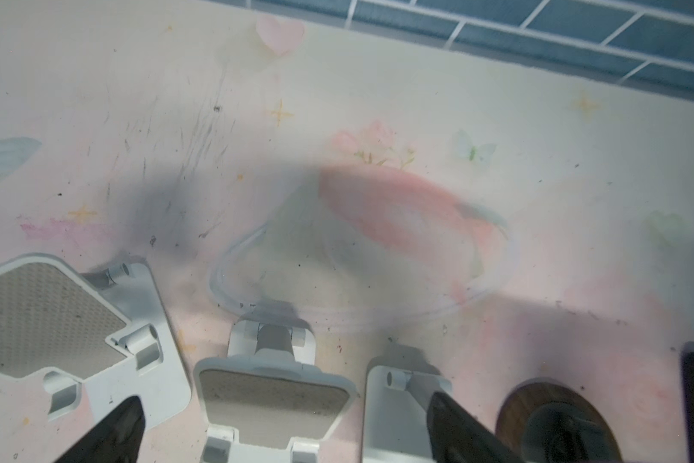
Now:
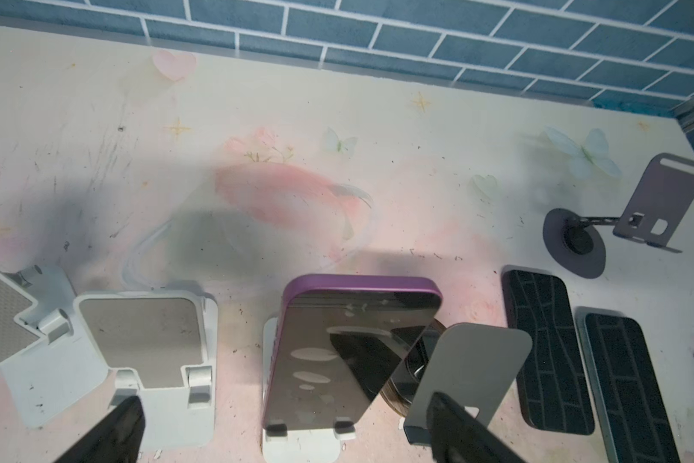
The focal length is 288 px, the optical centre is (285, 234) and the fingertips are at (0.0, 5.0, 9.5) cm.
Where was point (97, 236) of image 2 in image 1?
[185, 234]
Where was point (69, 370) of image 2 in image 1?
[152, 392]
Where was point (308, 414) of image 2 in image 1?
out of view
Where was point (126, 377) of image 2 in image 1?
[223, 430]
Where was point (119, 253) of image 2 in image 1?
[207, 257]
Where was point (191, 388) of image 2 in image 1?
[294, 453]
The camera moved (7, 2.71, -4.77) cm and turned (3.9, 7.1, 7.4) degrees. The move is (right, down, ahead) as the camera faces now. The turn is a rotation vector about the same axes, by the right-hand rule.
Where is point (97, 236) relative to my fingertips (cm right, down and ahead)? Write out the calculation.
Same point in image 1: (185, 234)
Lens distortion: small
With the camera's turn undone = (185, 234) rotated by (-3.9, -7.1, -7.4) degrees = (145, 270)
Disparity in x = 145 - 97 = 48 px
Pixels from centre = 145 - 285 = -140 px
Depth = (focal length * move right - pixels from centre * move ahead) / disparity = (288 * 7 - (-140) * (-4.77)) / 48 = (2016 - 667.8) / 48 = 1348.2 / 48 = 28.1 cm
Right of the camera = (x - centre x) * depth / focal length = (97 - 285) * 28.1 / 288 = -18.3 cm
Down from the camera = (y - centre y) * depth / focal length = (236 - 234) * 28.1 / 288 = 0.2 cm
Offset = (right, down, depth) - fingertips = (-18.3, 0.2, 28.1) - (0.0, 5.0, 9.5) = (-18.3, -4.8, 18.6) cm
Would the fingertips close on that exact spot? no
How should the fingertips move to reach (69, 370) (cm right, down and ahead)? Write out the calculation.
Same point in image 1: (152, 392)
Lens distortion: small
With the camera's turn undone = (152, 392) rotated by (-3.9, -7.1, -7.4) degrees = (125, 451)
Disparity in y = 451 - 370 = 81 px
Pixels from centre = 451 - 234 = 217 px
Depth = (focal length * move down - pixels from centre * move ahead) / disparity = (288 * 2.71 - 217 * (-4.77)) / 81 = (780.48 - (-1035.09)) / 81 = 1815.57 / 81 = 22.4 cm
Right of the camera ~ -16.8 cm
Down from the camera ~ 9.9 cm
Offset = (right, down, depth) - fingertips = (-16.8, 9.9, 22.4) - (0.0, 5.0, 9.5) = (-16.8, 4.9, 12.9) cm
Would the fingertips close on that exact spot? no
